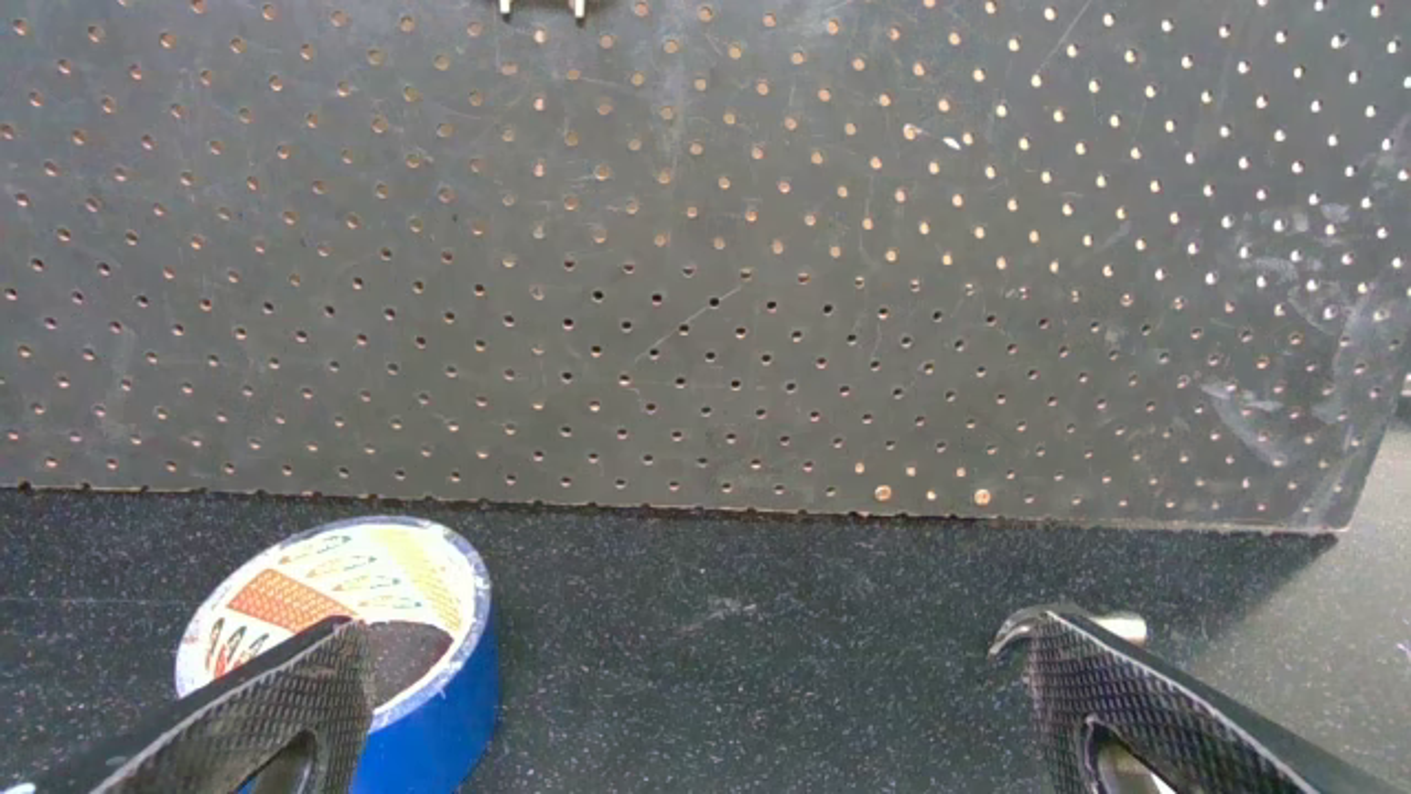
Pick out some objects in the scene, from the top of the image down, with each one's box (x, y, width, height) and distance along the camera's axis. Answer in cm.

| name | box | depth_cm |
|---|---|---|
| black perforated board | [0, 0, 1411, 529] | 32.5 |
| blue tape roll | [176, 516, 322, 278] | 20.9 |
| small metal hook | [988, 604, 161, 55] | 30.2 |

